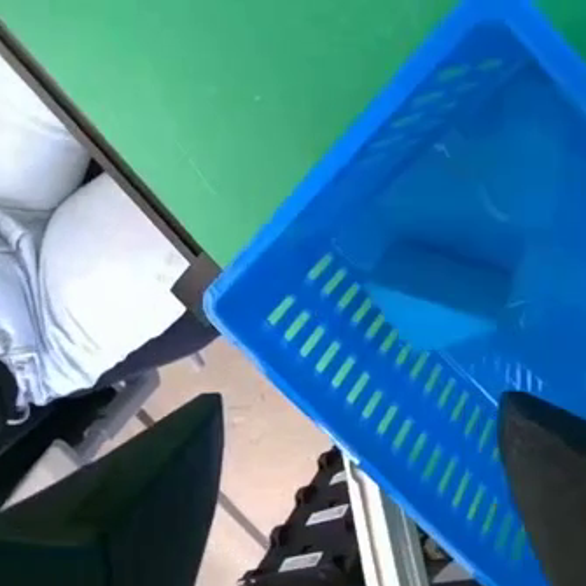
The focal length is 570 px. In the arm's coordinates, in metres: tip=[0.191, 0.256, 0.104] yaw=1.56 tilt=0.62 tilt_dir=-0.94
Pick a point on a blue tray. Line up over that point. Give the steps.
Blue tray: pixel (564, 228)
Going straight down, the gripper lands at: (489, 210)
Error right in the image ≈ 0.021 m
Error up in the image ≈ -0.001 m
Image right, in the arm's axes = (cos(yaw), sin(yaw)) = (cos(1.56), sin(1.56)) = (0.011, 1.000)
Image up, in the arm's axes = (-sin(yaw), cos(yaw)) = (-1.000, 0.011)
Move = error right × image right + error up × image up = 0.021 × (0.011, 1.000) + (-0.001) × (-1.000, 0.011) = (0.001, 0.021) m
New position = tip + move = (0.191, 0.256) + (0.001, 0.021) = (0.192, 0.277) m
Distance to move = √(0.001² + 0.021²) = 0.021 m
Lined up already (within 0.02 m)? 0.021 ≥ 0.02, so no
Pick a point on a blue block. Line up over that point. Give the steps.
Blue block: pixel (441, 289)
Going straight down, the gripper lands at: (489, 210)
Error right in the image ≈ -0.007 m
Error up in the image ≈ -0.025 m
Image right, in the arm's axes = (cos(yaw), sin(yaw)) = (cos(1.56), sin(1.56)) = (0.011, 1.000)
Image up, in the arm's axes = (-sin(yaw), cos(yaw)) = (-1.000, 0.011)
Move = error right × image right + error up × image up = -0.007 × (0.011, 1.000) + (-0.025) × (-1.000, 0.011) = (0.025, -0.007) m
New position = tip + move = (0.191, 0.256) + (0.025, -0.007) = (0.216, 0.249) m
Distance to move = √(0.025² + (-0.007)²) = 0.026 m
Lined up already (within 0.02 m)? 0.026 ≥ 0.02, so no
